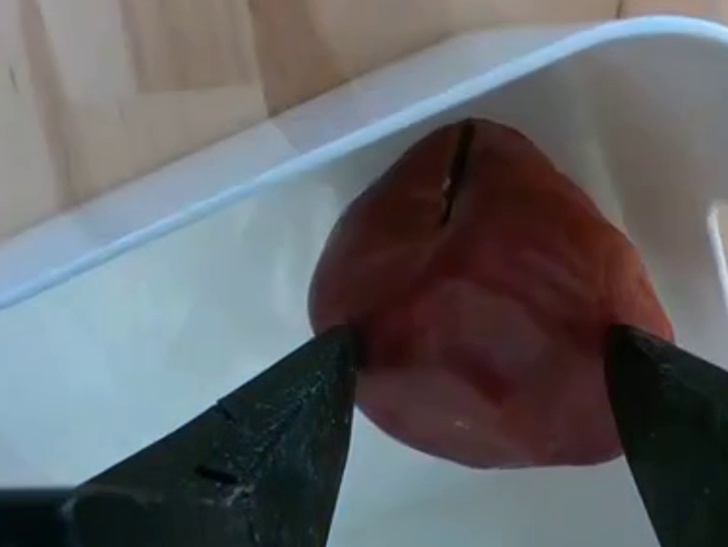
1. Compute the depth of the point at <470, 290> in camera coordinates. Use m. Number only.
0.104
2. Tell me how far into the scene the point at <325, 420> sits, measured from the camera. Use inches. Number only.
3.3
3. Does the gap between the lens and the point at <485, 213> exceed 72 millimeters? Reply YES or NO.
YES
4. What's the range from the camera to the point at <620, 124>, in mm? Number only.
142
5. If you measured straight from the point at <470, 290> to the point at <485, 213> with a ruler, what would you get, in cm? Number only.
1.4
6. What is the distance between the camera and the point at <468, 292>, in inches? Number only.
4.1
